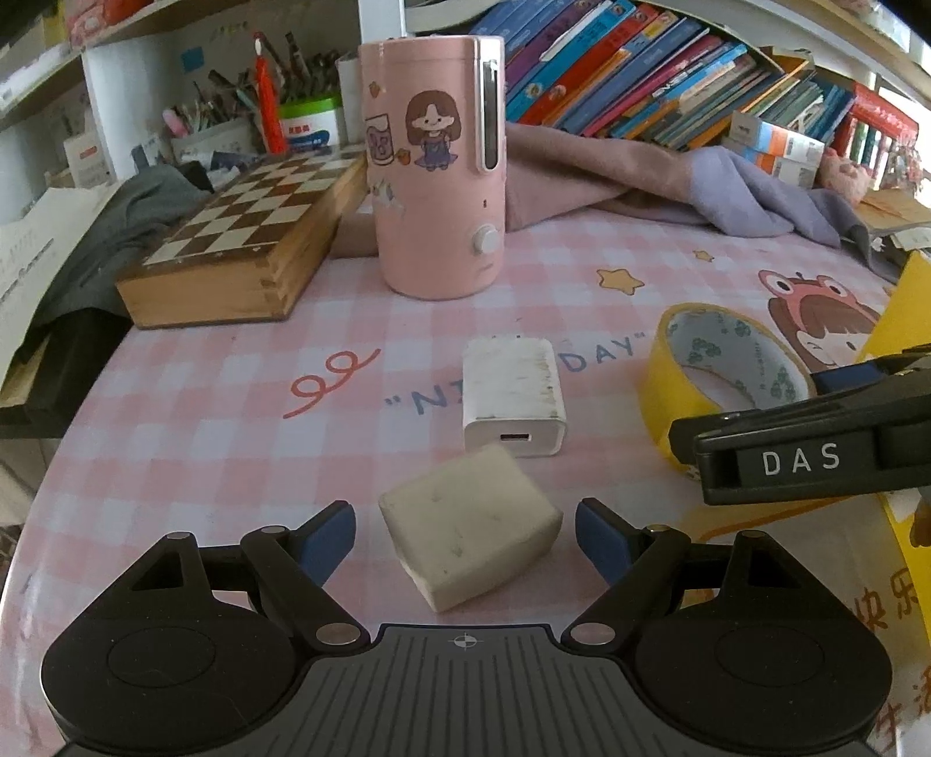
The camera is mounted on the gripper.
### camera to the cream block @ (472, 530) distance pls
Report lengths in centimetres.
13.8 cm, roughly.

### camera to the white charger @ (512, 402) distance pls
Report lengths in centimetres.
17.9 cm, roughly.

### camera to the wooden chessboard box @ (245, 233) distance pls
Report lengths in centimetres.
25.4 cm, roughly.

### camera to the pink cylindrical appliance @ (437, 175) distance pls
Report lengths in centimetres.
21.0 cm, roughly.

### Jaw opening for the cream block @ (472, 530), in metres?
I'd put it at 0.054 m.

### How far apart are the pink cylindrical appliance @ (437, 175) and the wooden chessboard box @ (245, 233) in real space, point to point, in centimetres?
~14.3 cm

